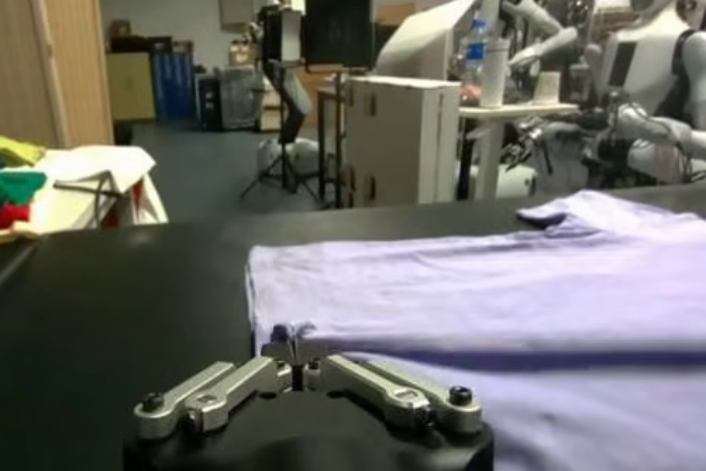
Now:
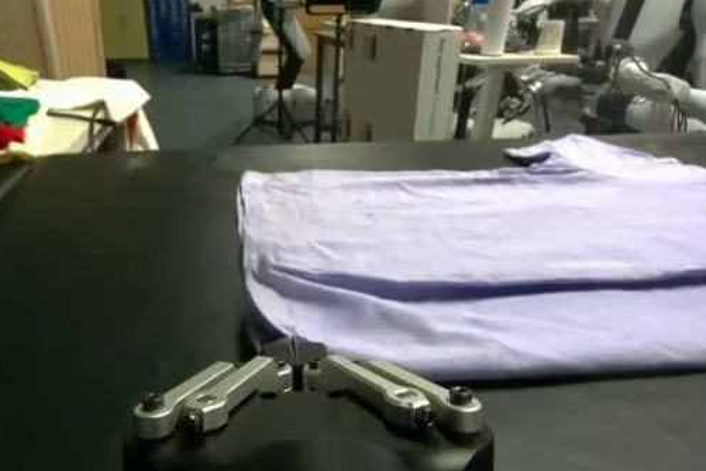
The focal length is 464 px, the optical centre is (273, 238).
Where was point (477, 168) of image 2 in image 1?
[491, 233]
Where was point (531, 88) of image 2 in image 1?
[531, 135]
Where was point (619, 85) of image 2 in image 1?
[619, 130]
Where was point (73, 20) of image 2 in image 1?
[82, 88]
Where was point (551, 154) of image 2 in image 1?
[566, 215]
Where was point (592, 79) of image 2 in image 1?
[592, 125]
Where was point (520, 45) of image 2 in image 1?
[518, 97]
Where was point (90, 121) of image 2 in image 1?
[96, 193]
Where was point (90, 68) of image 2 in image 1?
[98, 133]
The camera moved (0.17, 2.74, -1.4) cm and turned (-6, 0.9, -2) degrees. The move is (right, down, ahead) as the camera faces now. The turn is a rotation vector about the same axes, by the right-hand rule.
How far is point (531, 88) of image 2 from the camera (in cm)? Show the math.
In image 1: (531, 135)
Lens distortion: small
With the camera's turn undone = (531, 135) rotated by (6, -0.9, 2) degrees = (533, 93)
Shift in y = 93 - 88 = 5 px, too small to triangulate
Depth ≈ 209.0 cm
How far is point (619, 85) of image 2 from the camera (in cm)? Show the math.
In image 1: (619, 130)
Lens distortion: small
With the camera's turn undone = (619, 130) rotated by (6, -0.9, 2) degrees = (622, 91)
Shift in y = 91 - 85 = 6 px, too small to triangulate
Depth ≈ 154.0 cm
